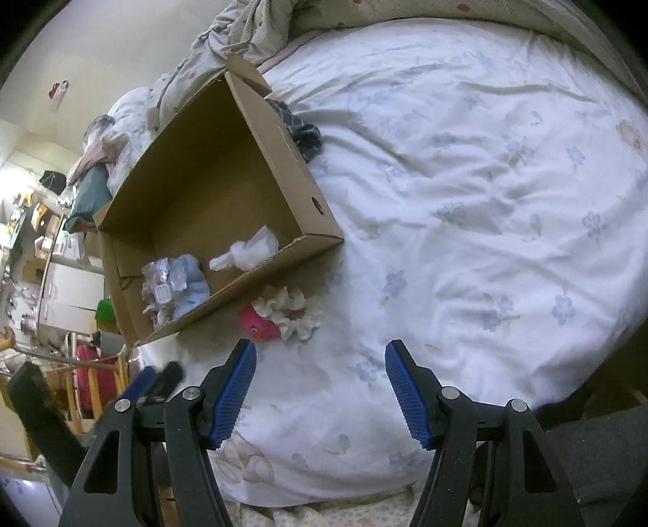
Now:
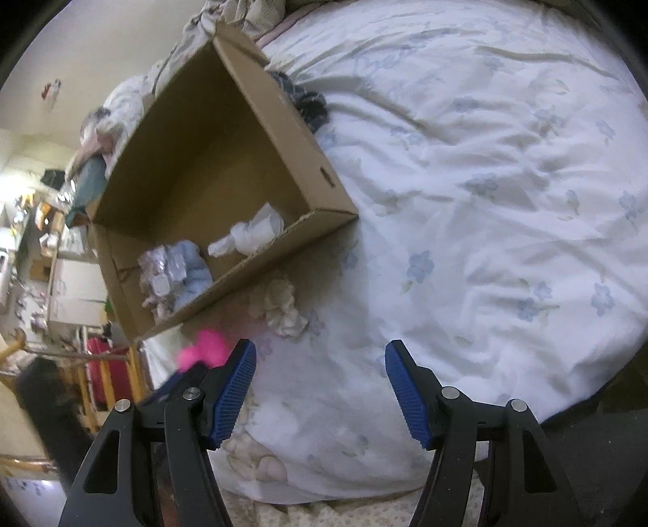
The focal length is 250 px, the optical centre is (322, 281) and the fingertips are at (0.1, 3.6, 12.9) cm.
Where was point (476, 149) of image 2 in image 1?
[449, 181]
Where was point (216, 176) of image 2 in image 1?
[218, 197]
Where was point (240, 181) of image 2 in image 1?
[240, 203]
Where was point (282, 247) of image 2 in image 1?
[276, 265]
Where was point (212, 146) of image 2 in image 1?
[215, 169]
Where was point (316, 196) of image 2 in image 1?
[308, 222]
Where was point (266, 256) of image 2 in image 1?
[261, 273]
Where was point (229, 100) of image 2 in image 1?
[234, 128]
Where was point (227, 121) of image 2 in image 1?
[231, 146]
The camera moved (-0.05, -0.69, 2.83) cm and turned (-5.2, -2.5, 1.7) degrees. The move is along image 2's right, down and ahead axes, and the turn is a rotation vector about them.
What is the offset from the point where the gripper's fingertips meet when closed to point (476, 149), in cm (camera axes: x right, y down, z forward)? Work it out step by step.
In image 1: (449, 181)
Lens distortion: too large to triangulate
Estimated depth ≈ 14.4 cm
Right of the camera ≈ 11.7 cm
Down from the camera ≈ -10.0 cm
From the fingertips = (right, down, depth) − fingertips = (11.7, -10.0, 14.4) − (0.1, 3.6, 12.9) = (11.6, -13.6, 1.5) cm
Between the fingers? no
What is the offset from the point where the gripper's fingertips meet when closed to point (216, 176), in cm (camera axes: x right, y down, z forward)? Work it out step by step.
In image 1: (218, 197)
Lens distortion: too large to triangulate
Estimated depth ≈ 25.1 cm
Right of the camera ≈ -12.2 cm
Down from the camera ≈ -12.0 cm
From the fingertips = (right, down, depth) − fingertips = (-12.2, -12.0, 25.1) − (0.1, 3.6, 12.9) = (-12.3, -15.6, 12.2) cm
Between the fingers? no
